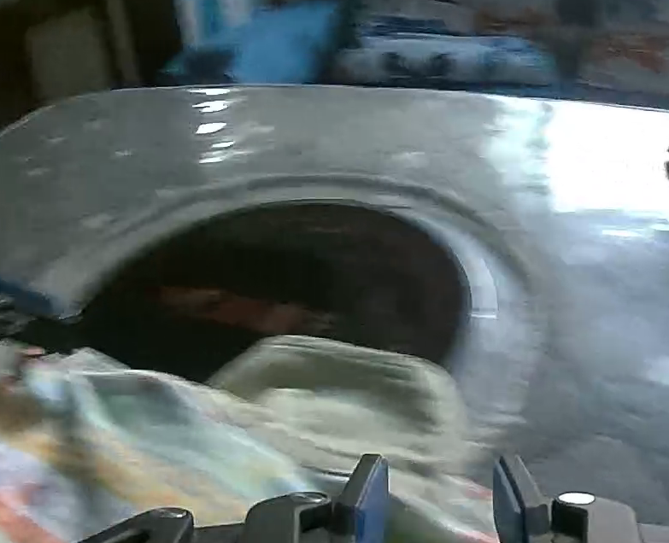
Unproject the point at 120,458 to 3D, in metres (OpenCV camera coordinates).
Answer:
(-0.080, 0.066, 0.216)

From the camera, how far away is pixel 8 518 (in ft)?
0.660

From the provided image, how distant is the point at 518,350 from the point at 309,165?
24.9cm

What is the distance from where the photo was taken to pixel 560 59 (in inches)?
64.52

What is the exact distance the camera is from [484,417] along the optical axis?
236 mm

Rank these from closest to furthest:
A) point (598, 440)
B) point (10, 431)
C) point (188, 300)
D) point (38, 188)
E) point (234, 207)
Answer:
point (598, 440)
point (10, 431)
point (188, 300)
point (234, 207)
point (38, 188)

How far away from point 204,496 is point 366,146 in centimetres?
33.6

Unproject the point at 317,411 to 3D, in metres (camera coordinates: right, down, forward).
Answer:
(-0.007, 0.053, 0.239)

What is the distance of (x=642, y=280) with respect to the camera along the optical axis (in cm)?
29.0

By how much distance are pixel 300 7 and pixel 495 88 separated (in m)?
0.666

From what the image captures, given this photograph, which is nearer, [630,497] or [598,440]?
[630,497]

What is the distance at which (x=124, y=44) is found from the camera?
2659 mm

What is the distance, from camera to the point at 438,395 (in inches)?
9.05

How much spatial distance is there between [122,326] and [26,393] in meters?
0.080

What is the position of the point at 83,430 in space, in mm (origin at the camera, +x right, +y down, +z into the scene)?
(-101, 60, 233)

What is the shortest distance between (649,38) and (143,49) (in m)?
2.158

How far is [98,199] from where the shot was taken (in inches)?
19.05

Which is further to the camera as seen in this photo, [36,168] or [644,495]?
[36,168]

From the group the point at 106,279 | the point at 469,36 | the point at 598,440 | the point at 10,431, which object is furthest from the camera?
the point at 469,36

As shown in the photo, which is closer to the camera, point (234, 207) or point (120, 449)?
point (120, 449)

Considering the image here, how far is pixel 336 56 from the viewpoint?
1811mm

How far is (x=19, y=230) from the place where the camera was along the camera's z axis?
0.469 meters

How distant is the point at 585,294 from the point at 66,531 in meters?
0.249
